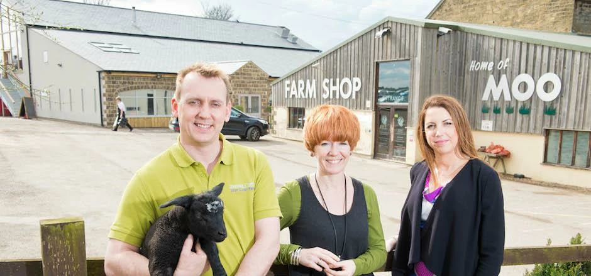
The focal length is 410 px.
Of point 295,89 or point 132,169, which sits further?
point 295,89

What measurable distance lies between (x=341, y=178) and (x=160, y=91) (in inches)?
1022

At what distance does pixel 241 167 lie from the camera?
6.18ft

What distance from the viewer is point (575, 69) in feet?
38.3

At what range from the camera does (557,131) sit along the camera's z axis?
12258 millimetres

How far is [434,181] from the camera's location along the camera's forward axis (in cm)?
247

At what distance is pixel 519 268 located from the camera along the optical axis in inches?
229

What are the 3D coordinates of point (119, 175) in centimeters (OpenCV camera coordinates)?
(-469, 99, 1093)

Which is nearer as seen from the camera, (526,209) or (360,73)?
(526,209)

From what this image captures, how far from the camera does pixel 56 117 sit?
30344 mm

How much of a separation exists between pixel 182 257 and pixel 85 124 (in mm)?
28330

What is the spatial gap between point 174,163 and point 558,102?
13.2m

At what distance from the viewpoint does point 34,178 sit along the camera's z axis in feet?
33.7

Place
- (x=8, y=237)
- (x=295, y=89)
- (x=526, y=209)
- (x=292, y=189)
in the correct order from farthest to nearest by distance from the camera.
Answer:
(x=295, y=89) → (x=526, y=209) → (x=8, y=237) → (x=292, y=189)

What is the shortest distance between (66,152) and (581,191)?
16.4m

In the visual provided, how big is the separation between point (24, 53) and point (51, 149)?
22056mm

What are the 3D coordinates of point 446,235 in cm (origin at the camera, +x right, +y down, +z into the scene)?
(83, 54, 226)

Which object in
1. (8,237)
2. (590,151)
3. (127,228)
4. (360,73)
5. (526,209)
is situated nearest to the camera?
(127,228)

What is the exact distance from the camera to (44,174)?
10789mm

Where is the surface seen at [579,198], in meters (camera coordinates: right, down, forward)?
(7.17, 1.54, 10.32)

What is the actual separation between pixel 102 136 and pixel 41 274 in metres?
19.3

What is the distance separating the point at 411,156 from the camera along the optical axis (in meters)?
15.0

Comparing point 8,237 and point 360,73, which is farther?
point 360,73
